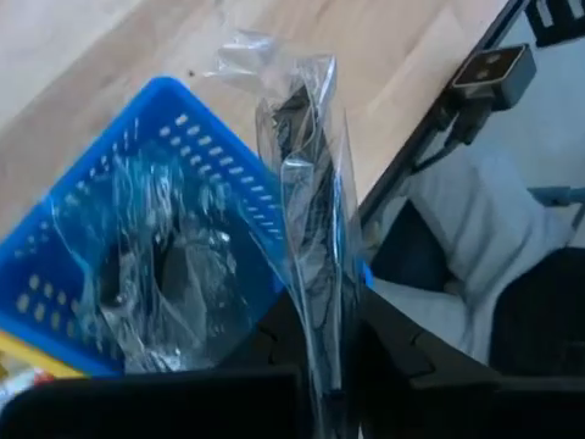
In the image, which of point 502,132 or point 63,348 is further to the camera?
point 502,132

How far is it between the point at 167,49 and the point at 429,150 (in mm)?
210

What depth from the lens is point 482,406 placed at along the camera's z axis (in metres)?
0.04

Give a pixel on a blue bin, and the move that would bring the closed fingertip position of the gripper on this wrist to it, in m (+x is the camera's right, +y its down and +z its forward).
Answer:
(190,104), offset (-0.052, -0.068, 0.055)

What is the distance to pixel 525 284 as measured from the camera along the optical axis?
2.263 feet

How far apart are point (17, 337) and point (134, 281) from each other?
0.04 metres

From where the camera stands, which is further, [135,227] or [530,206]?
[530,206]

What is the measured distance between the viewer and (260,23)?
23.8 cm

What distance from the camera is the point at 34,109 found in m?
0.19

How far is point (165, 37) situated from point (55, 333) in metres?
0.16

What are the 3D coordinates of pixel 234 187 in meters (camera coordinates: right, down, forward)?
(-0.031, -0.017, 0.210)

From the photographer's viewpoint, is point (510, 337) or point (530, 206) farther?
point (530, 206)

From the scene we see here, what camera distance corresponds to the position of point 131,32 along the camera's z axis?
20.4 cm

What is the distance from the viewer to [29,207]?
189mm

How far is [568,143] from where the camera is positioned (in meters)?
1.94

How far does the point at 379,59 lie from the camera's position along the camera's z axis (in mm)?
285

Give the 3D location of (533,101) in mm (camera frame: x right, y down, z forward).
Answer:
(1078, -527, 1764)

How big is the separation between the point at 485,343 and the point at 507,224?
0.679 feet
